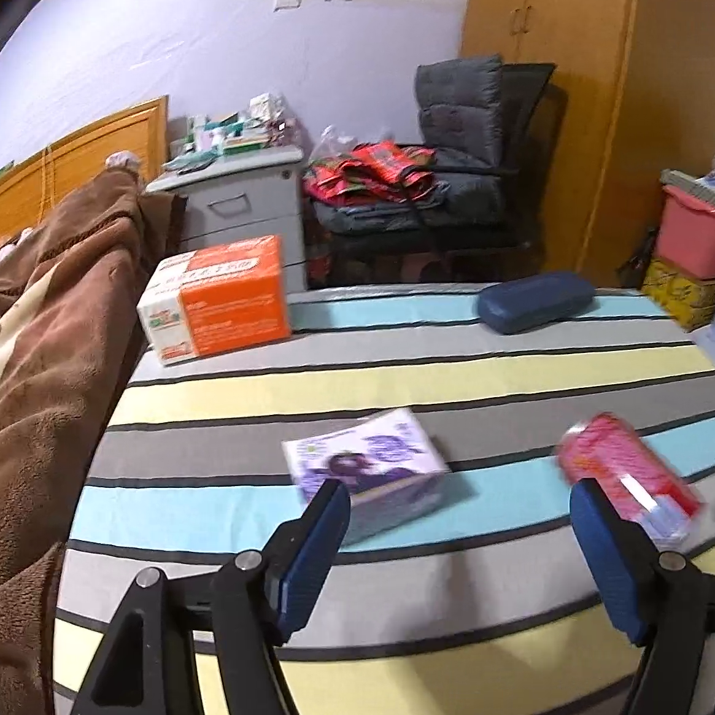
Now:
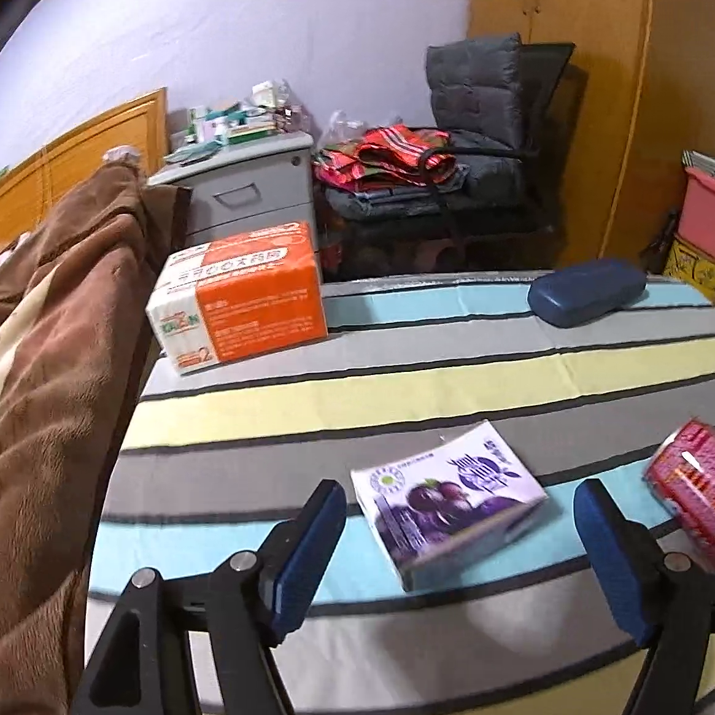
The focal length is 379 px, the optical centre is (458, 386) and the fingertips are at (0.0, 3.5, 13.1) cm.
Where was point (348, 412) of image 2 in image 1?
[299, 401]
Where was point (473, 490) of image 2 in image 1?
[381, 461]
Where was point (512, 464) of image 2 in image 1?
[420, 443]
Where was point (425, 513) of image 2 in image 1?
[337, 476]
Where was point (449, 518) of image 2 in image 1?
[359, 482]
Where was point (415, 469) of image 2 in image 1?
[334, 442]
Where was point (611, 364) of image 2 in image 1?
[547, 368]
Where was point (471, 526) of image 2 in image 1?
[374, 490]
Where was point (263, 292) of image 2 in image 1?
[236, 296]
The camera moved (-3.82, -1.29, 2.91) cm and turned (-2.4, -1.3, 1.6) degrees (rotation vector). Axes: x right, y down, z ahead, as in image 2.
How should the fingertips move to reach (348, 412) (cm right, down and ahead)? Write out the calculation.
Same point in image 1: (299, 401)
Lens distortion: too large to triangulate
Depth by eye ≈ 22.2 cm
Right of the camera ≈ -6.6 cm
Down from the camera ≈ 1.6 cm
Offset = (right, down, depth) - fingertips = (-6.6, 1.6, 22.2) - (0.0, 3.5, 13.1) = (-6.6, -1.9, 9.1) cm
Between the fingers? no
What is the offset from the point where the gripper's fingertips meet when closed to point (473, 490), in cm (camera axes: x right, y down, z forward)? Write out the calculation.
Same point in image 1: (381, 461)
Lens distortion: small
Corrected for the turn = (381, 461) rotated by (2.4, 1.3, -1.6) degrees = (392, 446)
Parallax in x = 392 - 473 = -81 px
Pixels from centre = 392 - 458 = -66 px
Depth = (focal length × move right - pixels from centre × move ahead) / parallax = (379 × (-3.82) - (-66) × 2.91) / (-81) = (-1447.78 - (-192.06)) / (-81) = -1255.72 / (-81) = 15.5 cm
Right of the camera = (x - centre x) × depth / focal length = (473 - 458) × 15.5 / 379 = 0.6 cm
Down from the camera = (y - centre y) × depth / focal length = (490 - 386) × 15.5 / 379 = 4.3 cm
Offset = (right, down, depth) - fingertips = (0.6, 4.3, 15.5) - (0.0, 3.5, 13.1) = (0.6, 0.8, 2.4) cm
Between the fingers? no
